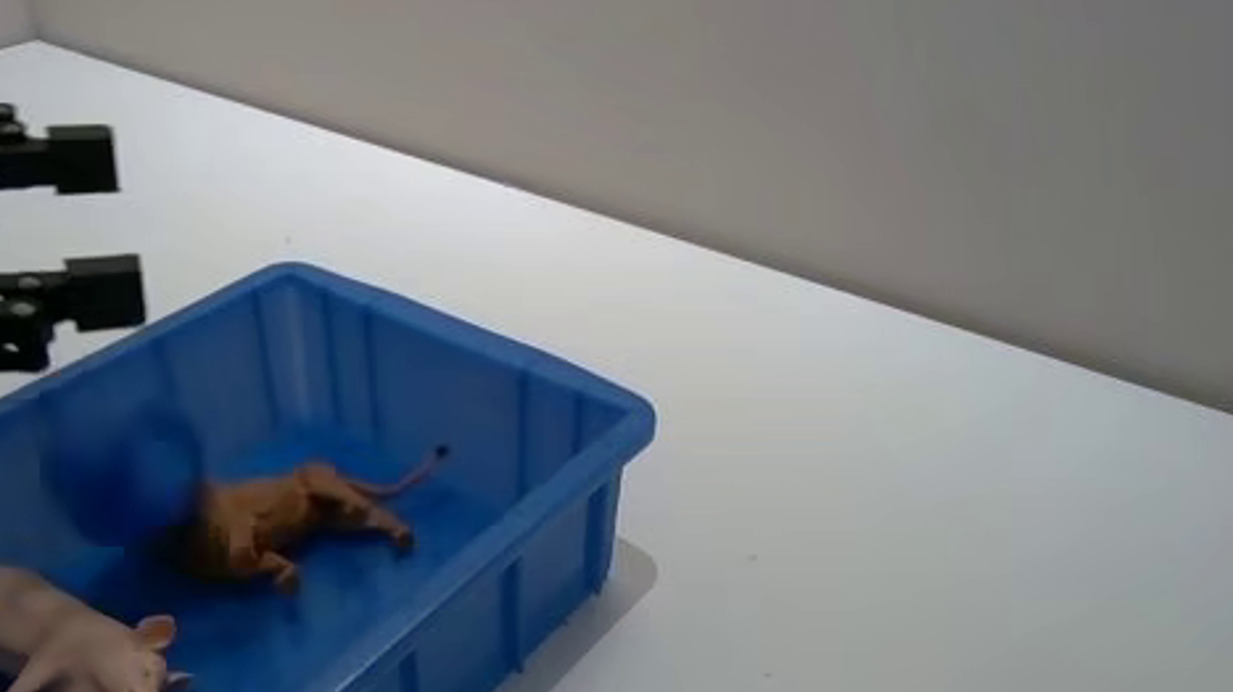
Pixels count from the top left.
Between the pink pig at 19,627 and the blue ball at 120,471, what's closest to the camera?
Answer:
The pink pig.
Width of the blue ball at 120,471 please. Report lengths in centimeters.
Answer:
5.8 centimetres.
